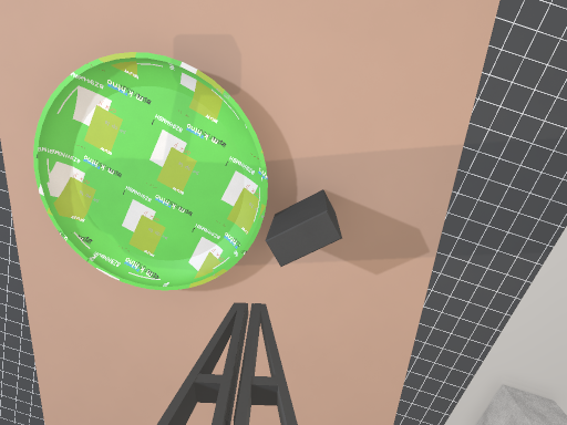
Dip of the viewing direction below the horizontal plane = 73°
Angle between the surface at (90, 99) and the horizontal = 29°
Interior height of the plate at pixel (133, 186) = 14 mm
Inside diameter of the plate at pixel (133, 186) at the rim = 164 mm
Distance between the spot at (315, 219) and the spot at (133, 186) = 148 mm
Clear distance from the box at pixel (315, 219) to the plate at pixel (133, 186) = 7 mm
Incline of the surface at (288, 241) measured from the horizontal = 0°
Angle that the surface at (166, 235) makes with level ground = 0°
